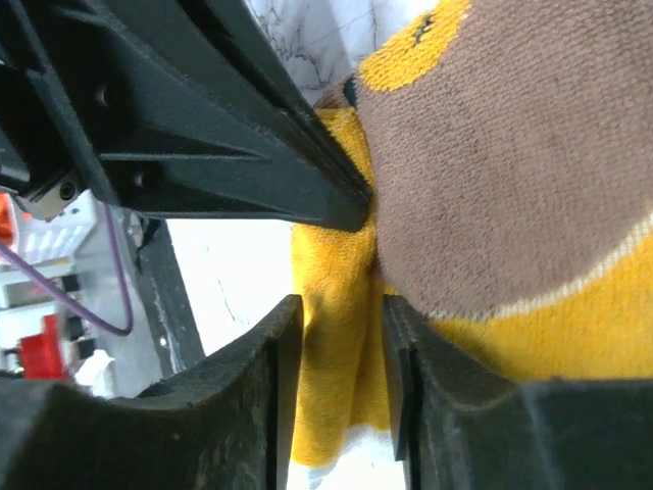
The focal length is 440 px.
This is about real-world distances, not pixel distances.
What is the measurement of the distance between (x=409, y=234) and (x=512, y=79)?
0.165 feet

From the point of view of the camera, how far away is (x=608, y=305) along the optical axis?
87mm

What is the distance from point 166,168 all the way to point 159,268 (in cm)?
26.2

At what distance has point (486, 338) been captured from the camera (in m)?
0.111

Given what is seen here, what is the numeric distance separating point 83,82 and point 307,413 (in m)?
0.120

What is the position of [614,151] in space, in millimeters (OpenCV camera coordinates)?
(57, -19, 83)

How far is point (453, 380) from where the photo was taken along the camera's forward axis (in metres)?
0.074

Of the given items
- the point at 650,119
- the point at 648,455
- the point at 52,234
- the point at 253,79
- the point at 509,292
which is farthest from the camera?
the point at 52,234

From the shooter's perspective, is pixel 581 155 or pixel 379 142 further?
pixel 379 142

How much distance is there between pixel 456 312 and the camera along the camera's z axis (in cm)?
11.7

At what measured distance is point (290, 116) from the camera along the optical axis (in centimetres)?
13.1

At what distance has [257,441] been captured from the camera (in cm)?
7.9

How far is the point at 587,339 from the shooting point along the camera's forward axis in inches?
3.60

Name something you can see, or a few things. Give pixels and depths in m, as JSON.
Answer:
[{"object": "towel", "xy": [584, 184], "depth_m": 0.088}]

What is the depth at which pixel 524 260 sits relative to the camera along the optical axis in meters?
0.101

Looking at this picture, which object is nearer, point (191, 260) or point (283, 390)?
point (283, 390)

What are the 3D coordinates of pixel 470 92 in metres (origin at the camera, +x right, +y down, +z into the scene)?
(0.034, -0.036, 0.102)
